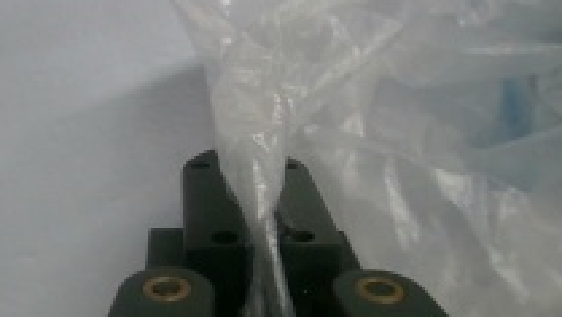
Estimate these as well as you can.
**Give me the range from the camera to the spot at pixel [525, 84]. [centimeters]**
About 17 centimetres.

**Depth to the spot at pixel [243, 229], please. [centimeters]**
About 9 centimetres.

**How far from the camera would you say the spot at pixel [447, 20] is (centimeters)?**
About 17 centimetres.

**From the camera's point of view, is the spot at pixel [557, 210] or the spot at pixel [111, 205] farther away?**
The spot at pixel [557, 210].

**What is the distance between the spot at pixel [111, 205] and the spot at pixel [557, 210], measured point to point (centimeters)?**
About 11 centimetres.

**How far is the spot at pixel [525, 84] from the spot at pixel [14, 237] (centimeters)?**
About 14 centimetres.

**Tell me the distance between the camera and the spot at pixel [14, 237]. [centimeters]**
About 10 centimetres.

